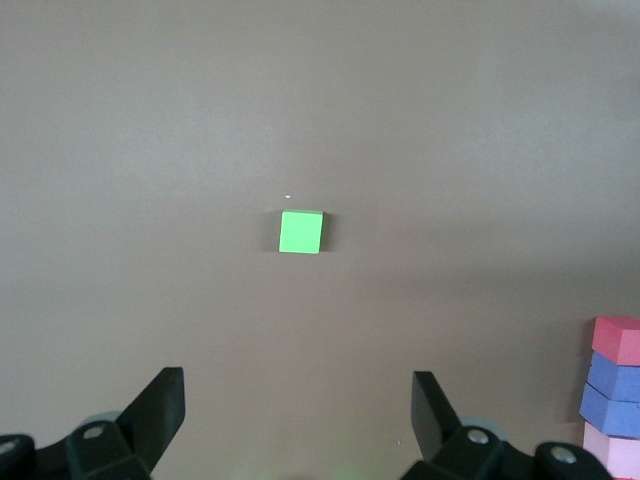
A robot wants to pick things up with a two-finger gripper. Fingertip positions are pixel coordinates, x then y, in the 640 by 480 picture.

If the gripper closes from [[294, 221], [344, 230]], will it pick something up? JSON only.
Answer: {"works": false, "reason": "finger_hits_object"}

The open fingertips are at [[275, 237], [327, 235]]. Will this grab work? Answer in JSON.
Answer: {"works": true}

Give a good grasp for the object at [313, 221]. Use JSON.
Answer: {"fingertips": [[276, 228], [327, 231]]}

